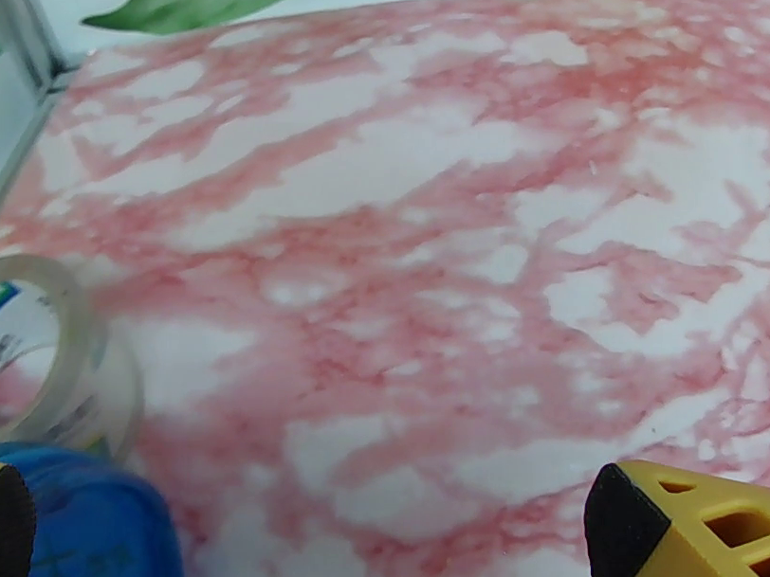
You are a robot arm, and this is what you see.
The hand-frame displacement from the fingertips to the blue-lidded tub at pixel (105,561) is 52 millimetres to the left, 83 millimetres down and 31 millimetres forward.
